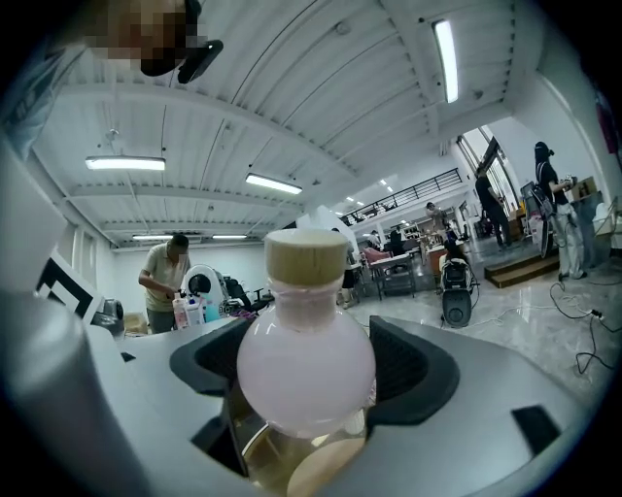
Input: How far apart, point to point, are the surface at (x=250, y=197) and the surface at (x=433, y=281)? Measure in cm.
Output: 414.4 cm
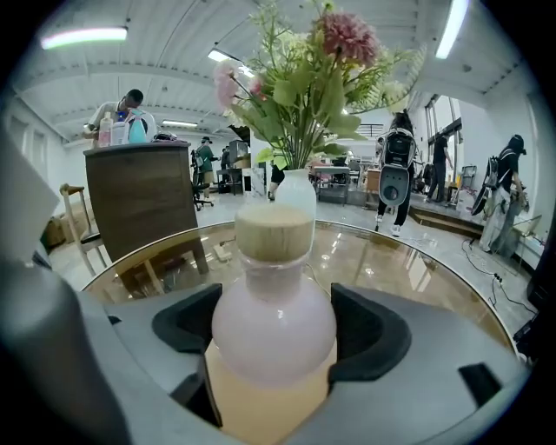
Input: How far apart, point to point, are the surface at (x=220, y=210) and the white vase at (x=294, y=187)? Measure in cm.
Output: 232.0 cm
